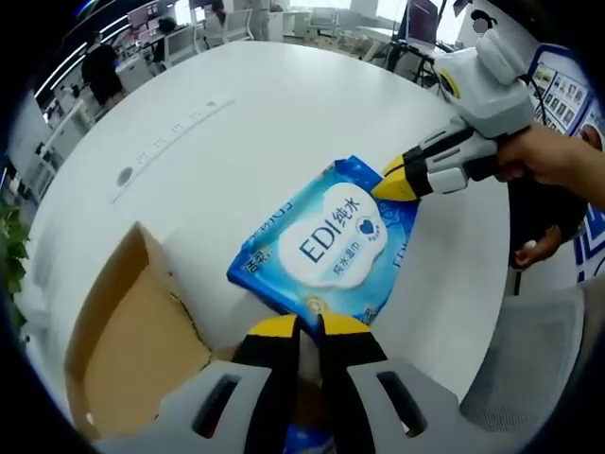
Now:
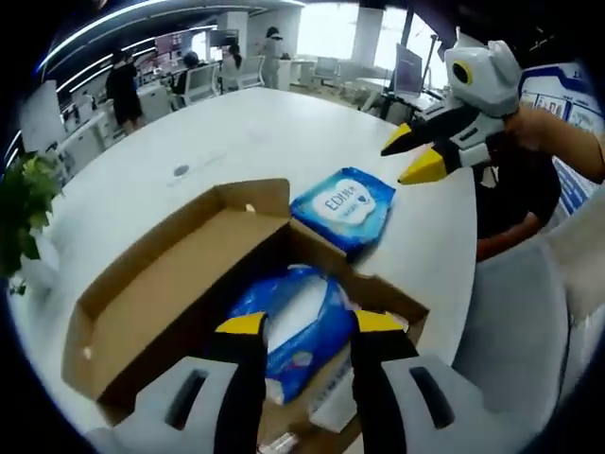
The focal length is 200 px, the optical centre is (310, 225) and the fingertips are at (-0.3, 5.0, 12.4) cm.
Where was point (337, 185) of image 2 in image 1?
[327, 200]
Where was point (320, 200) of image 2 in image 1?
[293, 241]
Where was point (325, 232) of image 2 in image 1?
[294, 313]
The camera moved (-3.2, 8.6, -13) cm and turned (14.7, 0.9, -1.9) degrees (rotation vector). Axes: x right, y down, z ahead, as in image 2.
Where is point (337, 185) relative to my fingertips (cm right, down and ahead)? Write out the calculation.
In image 1: (327, 200)
Lens distortion: small
With the camera's turn undone = (327, 200) rotated by (-14.7, -0.9, 1.9) degrees = (324, 252)
Shift in y = 252 − 185 = 67 px
Pixels from centre = 252 − 225 = 27 px
Depth = (focal length × move down − pixels from centre × move ahead) ÷ shift = (200 × 8.6 − 27 × (-13)) ÷ 67 = (1720 − (-351)) ÷ 67 = 2071 ÷ 67 = 30.9 cm
Right of the camera ≈ 4.4 cm
Down from the camera ≈ -6.2 cm
From the fingertips = (right, down, depth) − fingertips = (4.4, -6.2, 30.9) − (-0.3, 5.0, 12.4) = (4.7, -11.2, 18.5) cm
Between the fingers? no
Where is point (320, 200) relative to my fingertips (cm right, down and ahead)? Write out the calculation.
In image 1: (293, 241)
Lens distortion: small
With the camera's turn undone = (293, 241) rotated by (-14.7, -0.9, 1.9) degrees = (287, 294)
Shift in y = 294 − 200 = 94 px
Pixels from centre = 294 − 225 = 69 px
Depth = (focal length × move down − pixels from centre × move ahead) ÷ shift = (200 × 8.6 − 69 × (-13)) ÷ 94 = (1720 − (-897)) ÷ 94 = 2617 ÷ 94 = 27.8 cm
Right of the camera = (x − centre x) × depth ÷ focal length = (320 − 310) × 27.8 ÷ 200 = 1.4 cm
Down from the camera = (y − centre y) × depth ÷ focal length = (200 − 225) × 27.8 ÷ 200 = -3.5 cm
From the fingertips = (right, down, depth) − fingertips = (1.4, -3.5, 27.8) − (-0.3, 5.0, 12.4) = (1.7, -8.5, 15.4) cm
Between the fingers? no
